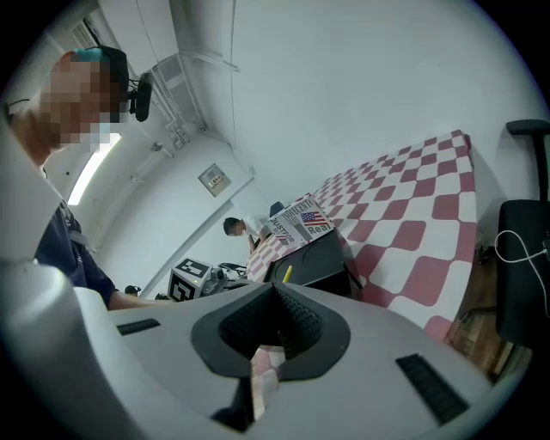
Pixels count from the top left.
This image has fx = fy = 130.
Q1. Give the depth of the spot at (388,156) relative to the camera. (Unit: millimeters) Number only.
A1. 519

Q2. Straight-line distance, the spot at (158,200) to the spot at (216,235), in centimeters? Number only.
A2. 145.0

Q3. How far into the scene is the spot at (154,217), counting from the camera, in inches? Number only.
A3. 83.2

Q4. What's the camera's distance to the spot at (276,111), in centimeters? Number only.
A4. 93.3

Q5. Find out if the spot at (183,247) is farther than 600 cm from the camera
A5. No

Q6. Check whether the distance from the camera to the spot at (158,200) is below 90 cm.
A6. No

